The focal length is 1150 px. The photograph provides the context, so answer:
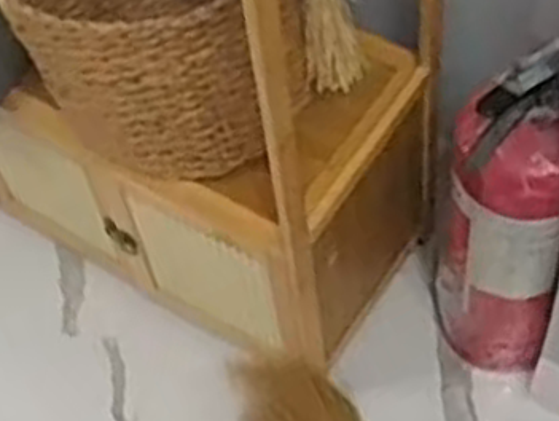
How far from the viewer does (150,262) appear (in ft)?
4.337

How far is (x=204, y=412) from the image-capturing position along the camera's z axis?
1.351 metres

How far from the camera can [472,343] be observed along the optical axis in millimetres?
1328

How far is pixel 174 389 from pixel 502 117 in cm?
57.3

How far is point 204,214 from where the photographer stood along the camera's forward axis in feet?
3.684

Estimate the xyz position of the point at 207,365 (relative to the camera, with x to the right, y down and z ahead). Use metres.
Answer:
(-0.086, 0.187, 1.379)

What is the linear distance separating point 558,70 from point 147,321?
62.7 cm

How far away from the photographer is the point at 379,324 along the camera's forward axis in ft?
4.802

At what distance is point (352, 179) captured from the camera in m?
1.091

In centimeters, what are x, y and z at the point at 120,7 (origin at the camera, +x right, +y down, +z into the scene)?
(-17.5, -22.3, 126.0)

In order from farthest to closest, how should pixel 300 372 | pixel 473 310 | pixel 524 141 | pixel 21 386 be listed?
pixel 21 386 → pixel 473 310 → pixel 524 141 → pixel 300 372

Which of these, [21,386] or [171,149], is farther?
[21,386]

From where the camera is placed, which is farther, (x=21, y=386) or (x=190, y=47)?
(x=21, y=386)

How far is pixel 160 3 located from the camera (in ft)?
4.134

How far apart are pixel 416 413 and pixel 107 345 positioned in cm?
38.9

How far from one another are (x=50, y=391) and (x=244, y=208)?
1.441 feet

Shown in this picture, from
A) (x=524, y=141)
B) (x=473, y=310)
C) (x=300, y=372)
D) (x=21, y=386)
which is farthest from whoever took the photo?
(x=21, y=386)

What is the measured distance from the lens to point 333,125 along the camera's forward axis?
1.169 metres

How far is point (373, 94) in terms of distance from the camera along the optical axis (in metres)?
1.182

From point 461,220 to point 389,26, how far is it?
0.746 ft

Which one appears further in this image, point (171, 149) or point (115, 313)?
point (115, 313)

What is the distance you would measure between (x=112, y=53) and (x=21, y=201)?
0.515m

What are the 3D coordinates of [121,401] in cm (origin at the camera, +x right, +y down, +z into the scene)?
(-19.2, 23.2, 138.7)
